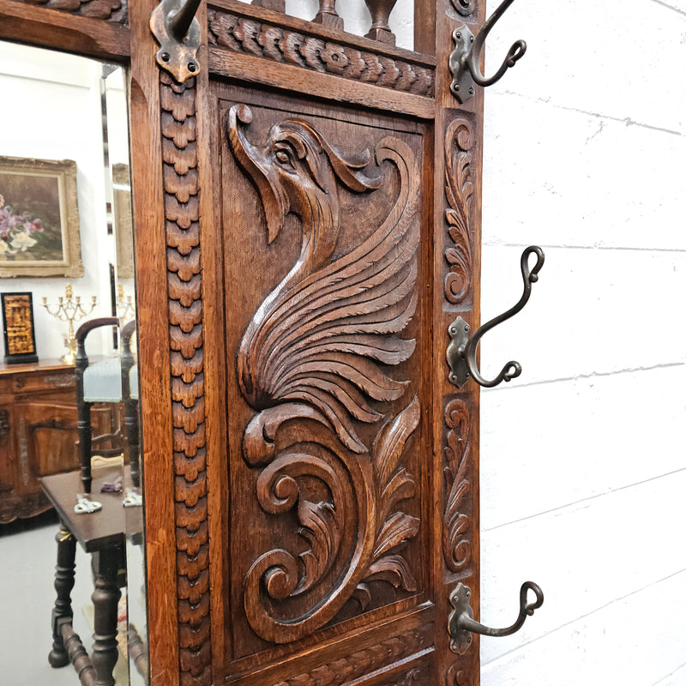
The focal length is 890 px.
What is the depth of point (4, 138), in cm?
68.2
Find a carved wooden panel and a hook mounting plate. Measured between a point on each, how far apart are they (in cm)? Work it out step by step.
Carved wooden panel: at (323, 370), depth ≈ 80.2 cm
Hook mounting plate: at (460, 65), depth ≈ 85.3 cm
Gap across the image ≈ 31.8 cm
Depth gap = 85.3 - 80.2 = 5.1 cm
Total distance = √(gap across the image² + depth gap²) = √(31.8² + 5.1²) = 32.2 cm
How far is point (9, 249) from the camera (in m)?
0.684
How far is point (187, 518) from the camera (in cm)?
73.1
